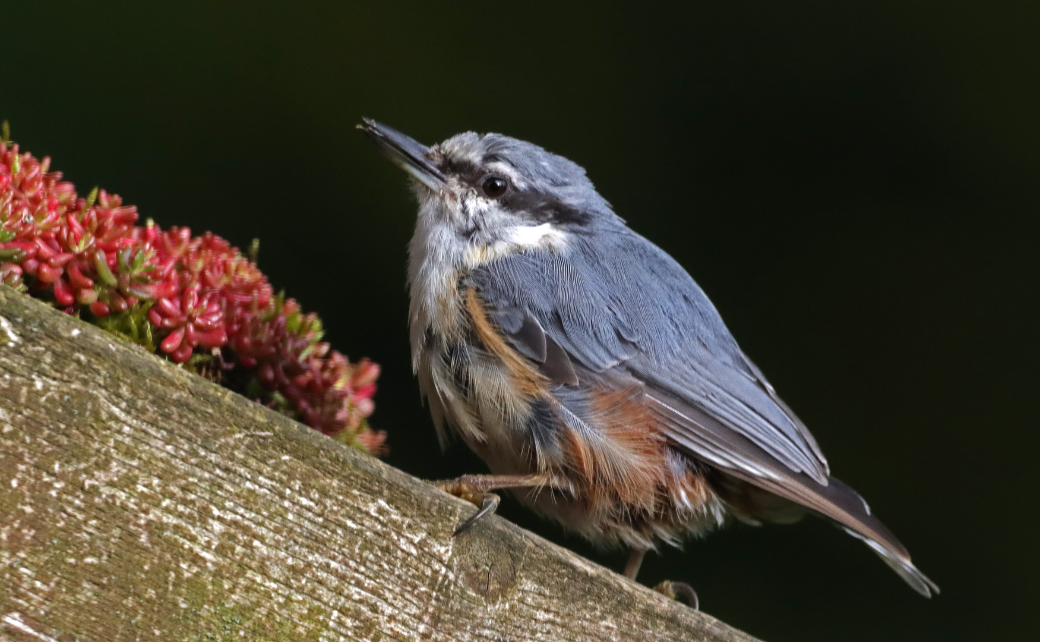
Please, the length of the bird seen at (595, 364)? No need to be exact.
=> approximately 13 cm
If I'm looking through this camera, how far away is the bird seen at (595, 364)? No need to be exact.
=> approximately 25 cm
